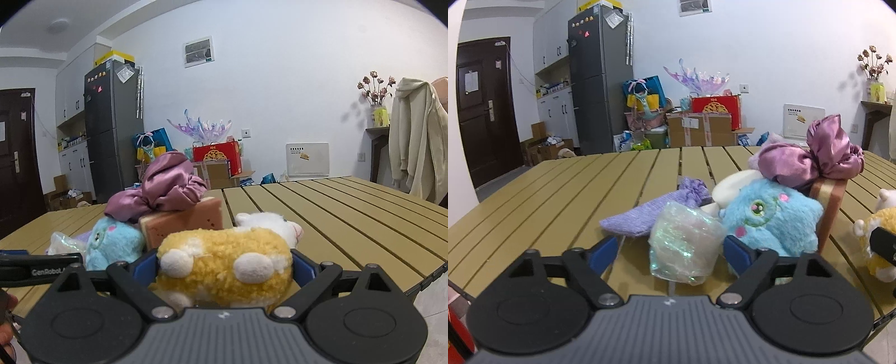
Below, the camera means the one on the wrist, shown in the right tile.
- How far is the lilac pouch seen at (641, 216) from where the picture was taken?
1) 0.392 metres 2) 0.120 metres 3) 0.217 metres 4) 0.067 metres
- 3) 0.217 metres
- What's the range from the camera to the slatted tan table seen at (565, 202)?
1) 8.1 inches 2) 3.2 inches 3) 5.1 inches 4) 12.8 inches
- 4) 12.8 inches
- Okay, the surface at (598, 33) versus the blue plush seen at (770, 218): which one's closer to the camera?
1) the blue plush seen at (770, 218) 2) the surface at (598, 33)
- 1) the blue plush seen at (770, 218)
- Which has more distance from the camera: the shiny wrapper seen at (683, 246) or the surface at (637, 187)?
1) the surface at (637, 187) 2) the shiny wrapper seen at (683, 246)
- 1) the surface at (637, 187)
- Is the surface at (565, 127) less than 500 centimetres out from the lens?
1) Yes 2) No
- 1) Yes
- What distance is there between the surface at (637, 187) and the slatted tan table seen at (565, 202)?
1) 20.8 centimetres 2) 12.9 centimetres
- 2) 12.9 centimetres
